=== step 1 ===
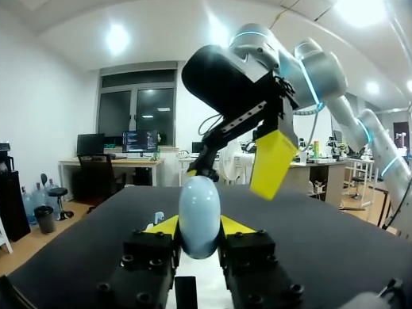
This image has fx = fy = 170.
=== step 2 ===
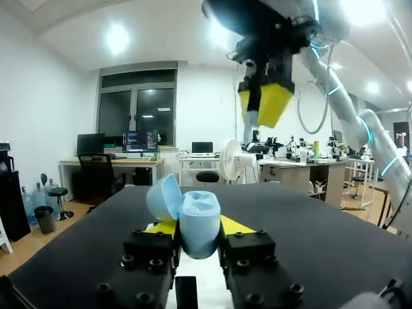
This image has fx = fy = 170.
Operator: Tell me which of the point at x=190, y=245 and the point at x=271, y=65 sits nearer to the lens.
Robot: point at x=190, y=245
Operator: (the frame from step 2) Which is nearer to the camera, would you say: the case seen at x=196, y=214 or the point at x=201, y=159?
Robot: case seen at x=196, y=214
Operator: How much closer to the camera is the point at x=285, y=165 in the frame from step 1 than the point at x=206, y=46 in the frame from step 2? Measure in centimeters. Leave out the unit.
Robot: 211.1
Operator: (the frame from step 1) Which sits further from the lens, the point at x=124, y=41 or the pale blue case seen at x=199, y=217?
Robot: point at x=124, y=41
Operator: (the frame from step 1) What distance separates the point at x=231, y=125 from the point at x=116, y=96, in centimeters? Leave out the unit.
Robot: 327.3
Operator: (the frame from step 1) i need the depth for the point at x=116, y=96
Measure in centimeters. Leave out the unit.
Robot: 274.9
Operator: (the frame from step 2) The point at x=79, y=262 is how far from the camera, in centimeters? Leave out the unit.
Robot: 15.6
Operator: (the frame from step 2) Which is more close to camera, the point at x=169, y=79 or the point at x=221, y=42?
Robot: point at x=221, y=42
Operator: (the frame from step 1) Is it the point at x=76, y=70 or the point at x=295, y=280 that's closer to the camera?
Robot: point at x=295, y=280
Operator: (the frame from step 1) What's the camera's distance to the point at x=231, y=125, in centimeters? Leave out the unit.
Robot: 19.5
